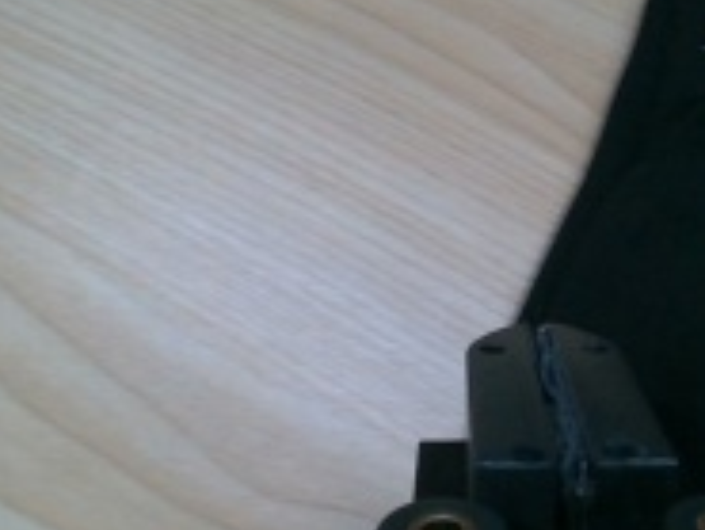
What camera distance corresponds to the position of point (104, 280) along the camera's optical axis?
160 millimetres

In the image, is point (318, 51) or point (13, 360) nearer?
point (13, 360)

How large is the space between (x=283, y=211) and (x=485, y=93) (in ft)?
0.17

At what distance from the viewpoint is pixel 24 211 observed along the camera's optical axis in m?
0.17

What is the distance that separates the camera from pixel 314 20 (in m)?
0.20

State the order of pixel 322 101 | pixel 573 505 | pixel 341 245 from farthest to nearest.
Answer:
pixel 322 101, pixel 341 245, pixel 573 505

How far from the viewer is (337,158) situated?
0.571ft

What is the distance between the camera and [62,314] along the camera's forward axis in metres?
0.16

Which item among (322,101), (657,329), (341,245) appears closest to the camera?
(657,329)

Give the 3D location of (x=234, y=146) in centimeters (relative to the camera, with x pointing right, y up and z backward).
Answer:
(-2.3, 2.4, -17.7)

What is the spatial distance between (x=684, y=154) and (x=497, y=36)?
0.05 metres

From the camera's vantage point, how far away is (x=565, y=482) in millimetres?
74

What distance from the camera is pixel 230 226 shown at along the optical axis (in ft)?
0.54

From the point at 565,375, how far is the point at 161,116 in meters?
0.12

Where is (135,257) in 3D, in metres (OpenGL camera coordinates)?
(-0.040, 0.001, -0.163)

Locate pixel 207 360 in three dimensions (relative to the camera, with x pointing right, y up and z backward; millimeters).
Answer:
(-25, -17, -149)

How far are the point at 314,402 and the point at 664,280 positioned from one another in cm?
6.5

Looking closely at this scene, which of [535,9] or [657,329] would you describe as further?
[535,9]

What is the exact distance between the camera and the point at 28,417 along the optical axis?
14.5 cm

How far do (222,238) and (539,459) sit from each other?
0.331 ft

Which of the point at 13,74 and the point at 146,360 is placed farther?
the point at 13,74

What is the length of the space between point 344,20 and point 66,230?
0.259 feet

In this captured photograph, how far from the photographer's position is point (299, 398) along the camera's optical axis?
14.4cm
